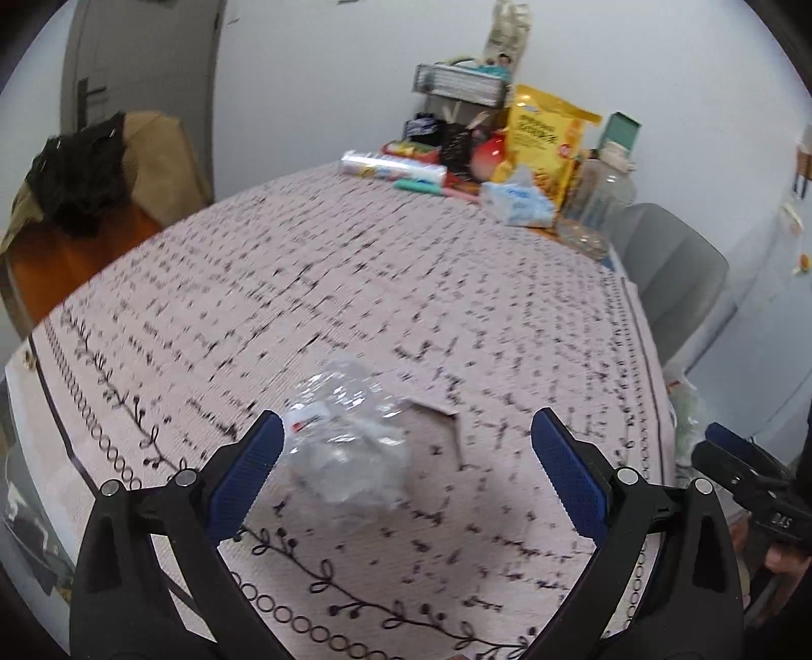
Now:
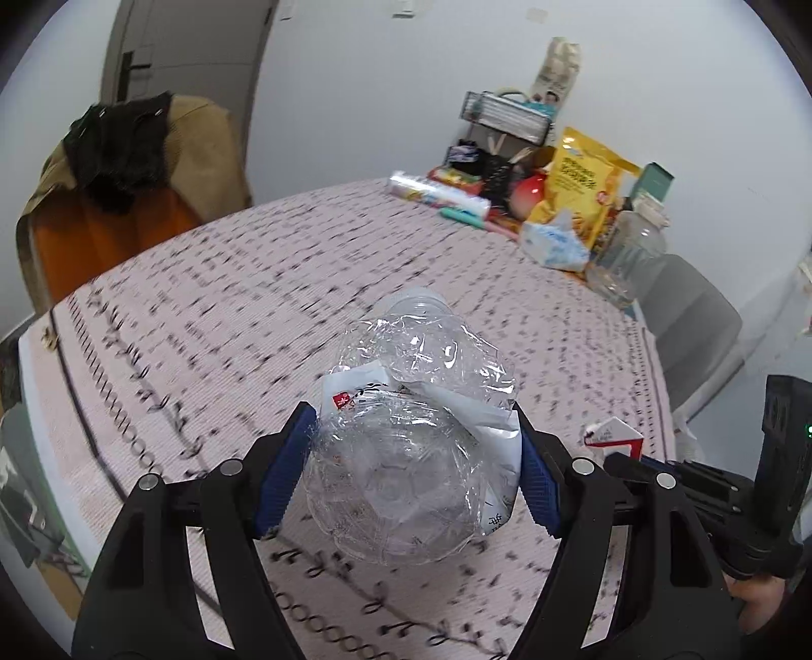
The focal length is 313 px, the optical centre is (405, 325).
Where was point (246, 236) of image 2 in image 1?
[200, 236]
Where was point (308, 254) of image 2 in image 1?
[257, 242]
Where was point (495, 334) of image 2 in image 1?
[449, 295]
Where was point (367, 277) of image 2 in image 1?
[314, 256]
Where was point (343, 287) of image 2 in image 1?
[288, 267]
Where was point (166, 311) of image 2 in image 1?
[126, 316]
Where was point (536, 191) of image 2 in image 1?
[496, 152]
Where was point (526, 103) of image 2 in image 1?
[478, 68]
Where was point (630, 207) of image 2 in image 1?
[595, 157]
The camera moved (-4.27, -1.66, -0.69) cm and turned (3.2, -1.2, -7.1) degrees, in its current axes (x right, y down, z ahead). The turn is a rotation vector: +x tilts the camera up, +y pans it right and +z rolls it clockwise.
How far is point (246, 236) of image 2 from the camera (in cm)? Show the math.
Same point in image 1: (200, 236)
Lens distortion: too large to triangulate
Depth by eye ≈ 34.5 cm
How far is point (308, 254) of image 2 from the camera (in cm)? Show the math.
Same point in image 1: (257, 242)
Lens distortion: too large to triangulate
Depth by eye ≈ 35.0 cm
